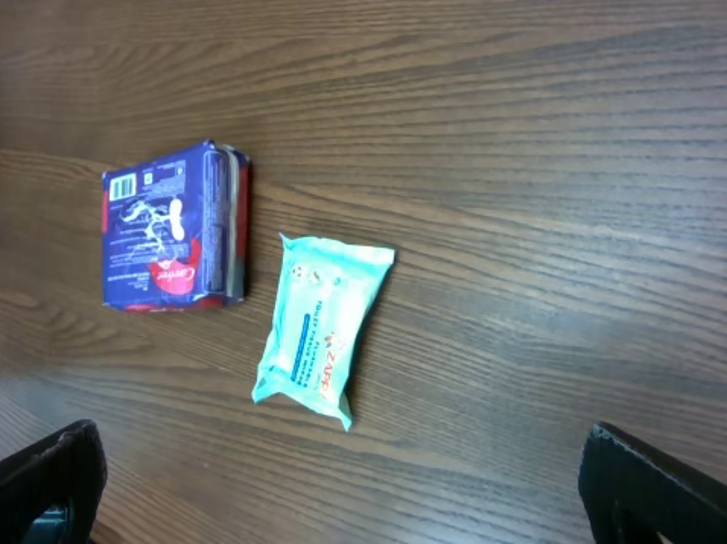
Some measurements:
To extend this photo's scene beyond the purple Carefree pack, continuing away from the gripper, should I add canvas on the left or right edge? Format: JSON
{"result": "left"}
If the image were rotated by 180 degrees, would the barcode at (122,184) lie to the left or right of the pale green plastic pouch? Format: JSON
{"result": "right"}
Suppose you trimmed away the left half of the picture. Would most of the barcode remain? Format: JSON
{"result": "no"}
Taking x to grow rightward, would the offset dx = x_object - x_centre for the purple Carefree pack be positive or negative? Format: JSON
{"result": "negative"}
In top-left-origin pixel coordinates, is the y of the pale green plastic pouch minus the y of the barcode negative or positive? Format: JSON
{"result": "positive"}
